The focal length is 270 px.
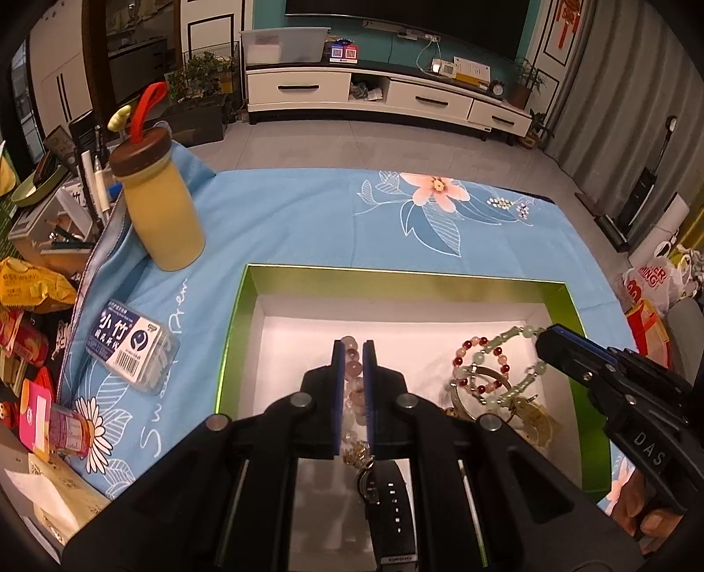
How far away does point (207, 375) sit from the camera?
0.188 metres

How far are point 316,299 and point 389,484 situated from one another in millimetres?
142

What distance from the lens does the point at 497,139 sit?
1786mm

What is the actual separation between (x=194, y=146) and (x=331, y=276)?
1.583 meters

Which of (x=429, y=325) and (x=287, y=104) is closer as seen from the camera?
(x=429, y=325)

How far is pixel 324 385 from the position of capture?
3.55 inches

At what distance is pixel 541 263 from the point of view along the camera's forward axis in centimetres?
31.5

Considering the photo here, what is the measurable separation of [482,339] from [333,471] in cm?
17.6

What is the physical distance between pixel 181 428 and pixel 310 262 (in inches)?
7.83

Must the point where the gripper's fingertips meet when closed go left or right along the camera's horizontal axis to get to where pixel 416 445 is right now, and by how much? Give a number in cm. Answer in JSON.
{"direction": "right", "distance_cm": 1.8}

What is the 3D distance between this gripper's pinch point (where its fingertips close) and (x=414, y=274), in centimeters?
7.5

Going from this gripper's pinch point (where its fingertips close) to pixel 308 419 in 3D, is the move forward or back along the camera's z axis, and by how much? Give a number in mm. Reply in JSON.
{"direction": "back", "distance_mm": 56}

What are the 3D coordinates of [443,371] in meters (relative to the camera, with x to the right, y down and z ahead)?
(0.079, 0.080, 0.214)

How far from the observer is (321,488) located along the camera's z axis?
0.493 feet

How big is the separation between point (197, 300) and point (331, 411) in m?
0.205

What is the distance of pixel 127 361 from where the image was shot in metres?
0.152

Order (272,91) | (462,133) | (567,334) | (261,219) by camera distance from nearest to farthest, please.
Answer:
(567,334) < (261,219) < (272,91) < (462,133)

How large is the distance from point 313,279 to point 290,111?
1643 millimetres

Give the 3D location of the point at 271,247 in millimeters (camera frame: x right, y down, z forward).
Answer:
(-84, -33, 273)

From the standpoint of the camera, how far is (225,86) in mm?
1227

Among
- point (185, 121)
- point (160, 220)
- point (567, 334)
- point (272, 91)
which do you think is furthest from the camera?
point (272, 91)

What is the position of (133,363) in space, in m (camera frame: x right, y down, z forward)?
(-0.172, 0.067, 0.153)

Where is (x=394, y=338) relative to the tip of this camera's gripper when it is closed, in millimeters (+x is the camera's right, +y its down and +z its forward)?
(38, 17, 97)

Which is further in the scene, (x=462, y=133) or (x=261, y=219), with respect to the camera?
(x=462, y=133)

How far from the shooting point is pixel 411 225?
322 millimetres

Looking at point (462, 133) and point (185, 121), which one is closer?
point (185, 121)

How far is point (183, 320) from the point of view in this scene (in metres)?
0.212
